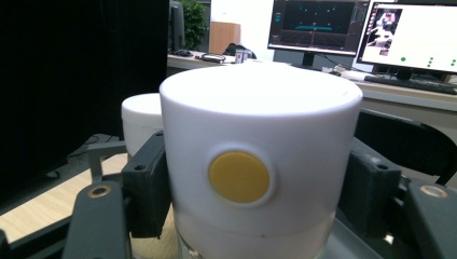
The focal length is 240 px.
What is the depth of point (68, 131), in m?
1.368
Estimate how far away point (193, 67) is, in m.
1.619
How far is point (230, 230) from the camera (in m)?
0.068
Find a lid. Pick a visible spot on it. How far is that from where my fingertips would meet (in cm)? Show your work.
Where the fingertips would meet: pixel (246, 143), depth ≈ 11.2 cm
Lid: pixel (261, 140), depth ≈ 5.6 cm
Ahead = object depth - fingertip depth = 5.6 - 11.2 = -5.6 cm
Right of the fingertips ≈ -0.1 cm
Down from the fingertips ≈ -0.4 cm
Total distance = sqrt(ahead^2 + right^2 + down^2) = sqrt((-5.6)^2 + (-0.1)^2 + (-0.4)^2) = 5.6 cm
